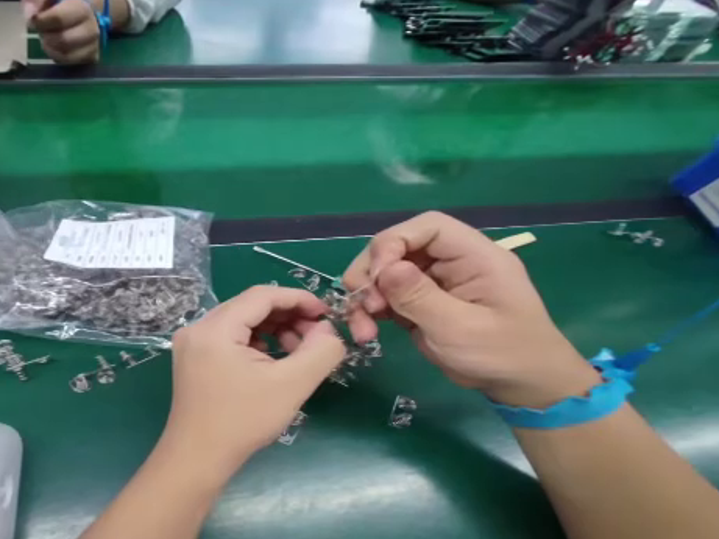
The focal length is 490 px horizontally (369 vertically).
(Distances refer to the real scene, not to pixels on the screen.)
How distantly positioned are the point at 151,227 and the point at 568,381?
10.62 inches

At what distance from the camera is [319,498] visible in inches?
10.39

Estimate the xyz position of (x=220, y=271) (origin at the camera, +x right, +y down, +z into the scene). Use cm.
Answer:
(-10.2, 0.0, 36.6)

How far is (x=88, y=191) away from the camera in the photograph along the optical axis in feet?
3.273

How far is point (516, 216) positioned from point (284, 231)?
4.055ft

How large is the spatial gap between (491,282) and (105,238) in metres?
0.235

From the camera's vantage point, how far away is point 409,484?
29.0cm

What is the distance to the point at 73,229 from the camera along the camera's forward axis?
0.316 metres

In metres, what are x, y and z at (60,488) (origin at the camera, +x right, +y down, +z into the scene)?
(-0.174, 0.171, 0.234)

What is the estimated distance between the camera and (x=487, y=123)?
4.292ft

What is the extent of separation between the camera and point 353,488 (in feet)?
0.907

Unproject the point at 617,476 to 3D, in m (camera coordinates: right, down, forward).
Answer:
(0.115, 0.127, 0.248)

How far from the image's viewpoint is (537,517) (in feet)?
0.995

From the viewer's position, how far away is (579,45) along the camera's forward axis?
85.7 centimetres

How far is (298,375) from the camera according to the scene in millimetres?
223

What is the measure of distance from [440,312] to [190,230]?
21.0 centimetres
